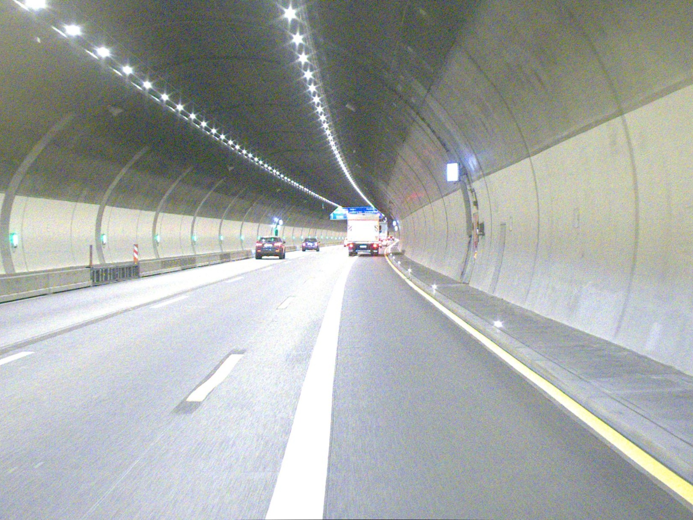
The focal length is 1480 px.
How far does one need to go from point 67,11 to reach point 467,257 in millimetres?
18900

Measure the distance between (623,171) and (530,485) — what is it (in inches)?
482

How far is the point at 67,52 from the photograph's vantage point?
45.3 meters

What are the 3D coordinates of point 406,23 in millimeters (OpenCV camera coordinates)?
(1348, -5292, 33401)

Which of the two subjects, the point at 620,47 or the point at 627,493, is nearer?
the point at 627,493

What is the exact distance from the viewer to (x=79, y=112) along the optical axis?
54.9m

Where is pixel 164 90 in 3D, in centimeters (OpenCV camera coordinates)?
(-747, -691, 6101)

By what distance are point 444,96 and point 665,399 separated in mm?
26344

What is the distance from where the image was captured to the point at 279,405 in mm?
13368

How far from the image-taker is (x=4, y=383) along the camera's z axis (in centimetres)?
1496

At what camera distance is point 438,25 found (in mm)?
30153

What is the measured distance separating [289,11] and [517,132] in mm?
12590

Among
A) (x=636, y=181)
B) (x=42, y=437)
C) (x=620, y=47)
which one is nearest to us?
(x=42, y=437)

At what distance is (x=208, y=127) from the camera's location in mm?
79553

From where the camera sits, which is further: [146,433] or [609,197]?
[609,197]

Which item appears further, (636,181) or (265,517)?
(636,181)

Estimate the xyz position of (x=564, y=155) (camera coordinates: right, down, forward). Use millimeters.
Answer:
(3849, -1839, 26190)

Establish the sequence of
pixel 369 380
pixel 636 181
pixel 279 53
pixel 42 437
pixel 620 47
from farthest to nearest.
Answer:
pixel 279 53
pixel 636 181
pixel 620 47
pixel 369 380
pixel 42 437

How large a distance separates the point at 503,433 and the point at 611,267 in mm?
10610

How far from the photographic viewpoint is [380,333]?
23540 millimetres

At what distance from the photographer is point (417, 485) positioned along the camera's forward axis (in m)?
9.20

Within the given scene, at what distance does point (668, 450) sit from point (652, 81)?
320 inches

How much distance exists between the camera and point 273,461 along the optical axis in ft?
33.1
